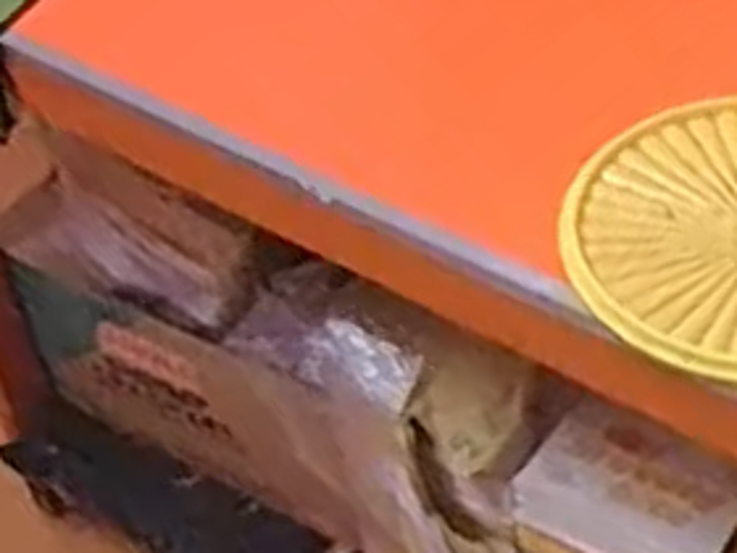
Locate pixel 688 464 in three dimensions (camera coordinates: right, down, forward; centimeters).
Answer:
(26.2, 15.4, 130.1)

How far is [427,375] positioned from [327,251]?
25.0 centimetres

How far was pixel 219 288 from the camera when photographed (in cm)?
155.4

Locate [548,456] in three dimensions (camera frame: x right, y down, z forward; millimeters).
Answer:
(151, 150, 1329)

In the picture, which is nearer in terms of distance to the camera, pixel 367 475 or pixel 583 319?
pixel 583 319

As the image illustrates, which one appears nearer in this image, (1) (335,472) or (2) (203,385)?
(1) (335,472)

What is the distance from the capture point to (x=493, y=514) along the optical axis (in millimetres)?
1331

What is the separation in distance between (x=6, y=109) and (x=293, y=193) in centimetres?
34.6

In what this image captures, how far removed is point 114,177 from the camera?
1.551 m

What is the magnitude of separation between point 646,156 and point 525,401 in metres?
0.298

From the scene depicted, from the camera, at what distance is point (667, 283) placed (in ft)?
3.341

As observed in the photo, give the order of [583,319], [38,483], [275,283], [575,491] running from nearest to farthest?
[583,319], [575,491], [275,283], [38,483]

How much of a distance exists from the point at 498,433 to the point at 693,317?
350 mm

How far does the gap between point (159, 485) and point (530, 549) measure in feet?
1.947

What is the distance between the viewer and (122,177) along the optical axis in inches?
61.02

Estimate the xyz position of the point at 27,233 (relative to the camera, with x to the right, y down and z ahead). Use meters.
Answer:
(-0.366, -0.047, 1.735)

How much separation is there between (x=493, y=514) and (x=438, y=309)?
318mm

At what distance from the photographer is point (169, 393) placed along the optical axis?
1722mm

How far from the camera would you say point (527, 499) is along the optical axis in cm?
131.5

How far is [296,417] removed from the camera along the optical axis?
146.6 centimetres

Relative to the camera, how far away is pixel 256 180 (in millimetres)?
1141

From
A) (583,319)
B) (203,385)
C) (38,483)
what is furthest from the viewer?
(38,483)
